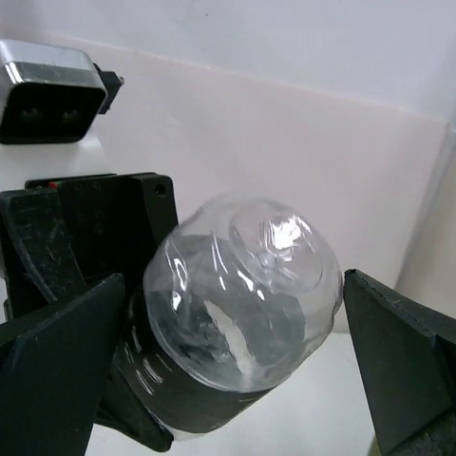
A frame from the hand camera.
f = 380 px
Q1. How far should the jaws open to grab the bottle at <242, 284>? No need to be exact. Write numbers in words.
A1. Six centimetres.

Q2. Camera-to-bottle at <242, 284> range? No need to be exact. Write numbers in words.
A2. Eleven centimetres.

